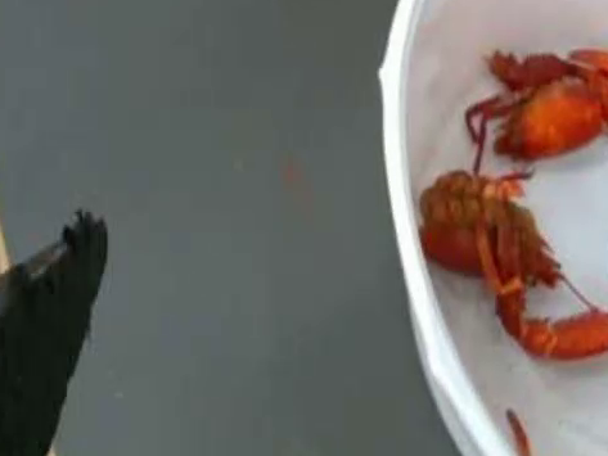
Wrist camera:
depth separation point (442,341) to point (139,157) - 126 mm
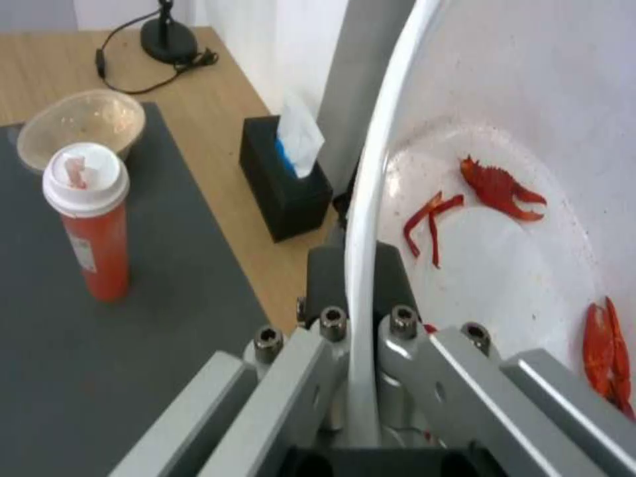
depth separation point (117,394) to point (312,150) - 185 mm
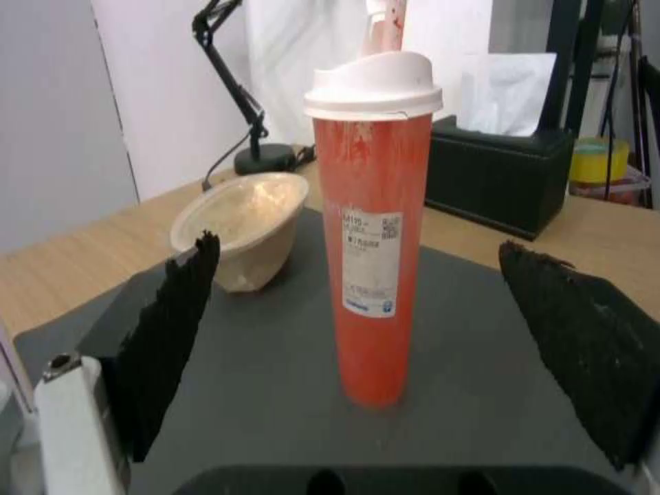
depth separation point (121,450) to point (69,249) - 462 mm
